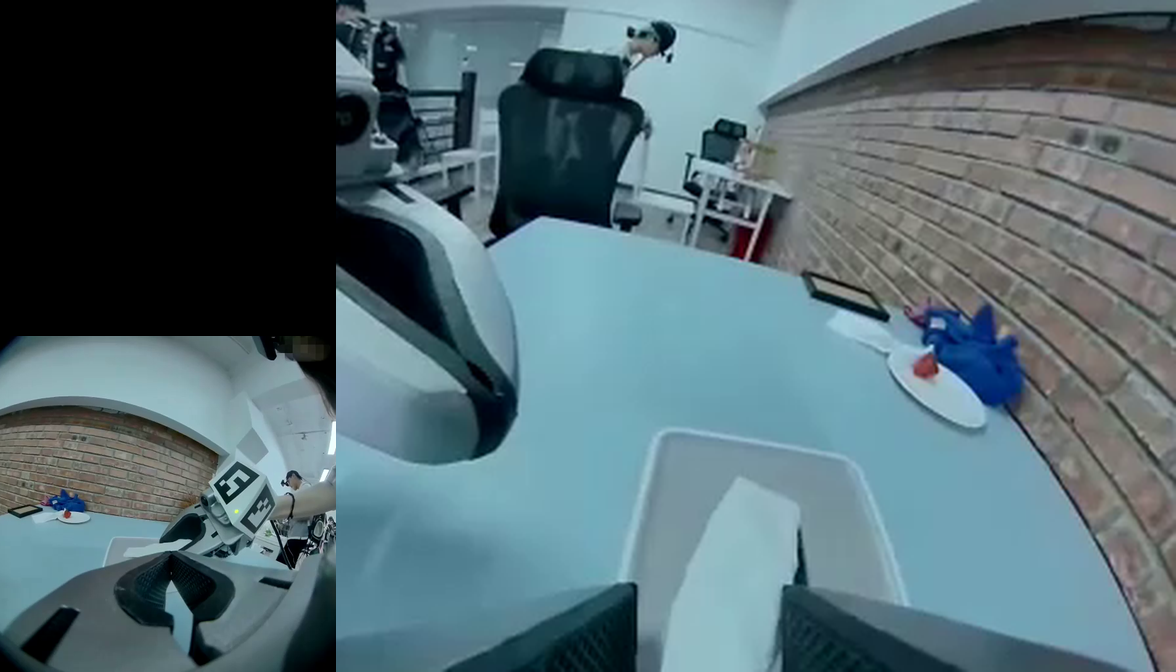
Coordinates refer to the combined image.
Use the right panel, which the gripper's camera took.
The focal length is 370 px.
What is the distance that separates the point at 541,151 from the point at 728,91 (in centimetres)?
326.5

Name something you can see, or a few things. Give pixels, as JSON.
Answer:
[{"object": "box", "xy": [859, 508]}, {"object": "tissue", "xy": [737, 518]}]

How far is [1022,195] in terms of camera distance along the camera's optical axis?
0.614 metres

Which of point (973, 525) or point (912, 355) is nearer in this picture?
point (973, 525)

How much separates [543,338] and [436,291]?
0.251 m

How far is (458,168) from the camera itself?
3083mm

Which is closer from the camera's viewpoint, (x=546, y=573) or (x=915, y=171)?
(x=546, y=573)

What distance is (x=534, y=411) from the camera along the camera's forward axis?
0.228 m

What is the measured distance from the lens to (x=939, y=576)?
8.64 inches

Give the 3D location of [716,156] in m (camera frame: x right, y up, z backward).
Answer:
(-0.362, 1.804, -3.584)

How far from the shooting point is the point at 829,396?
14.81 inches

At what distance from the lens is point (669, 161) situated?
3853 millimetres

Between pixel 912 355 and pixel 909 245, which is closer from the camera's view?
pixel 912 355

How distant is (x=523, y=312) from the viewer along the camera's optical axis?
331mm

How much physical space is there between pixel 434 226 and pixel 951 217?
0.922 m

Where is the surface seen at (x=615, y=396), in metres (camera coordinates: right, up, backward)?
(-0.110, -0.046, -0.272)

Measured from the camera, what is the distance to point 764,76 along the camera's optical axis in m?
3.711

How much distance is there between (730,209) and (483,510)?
7.616 feet
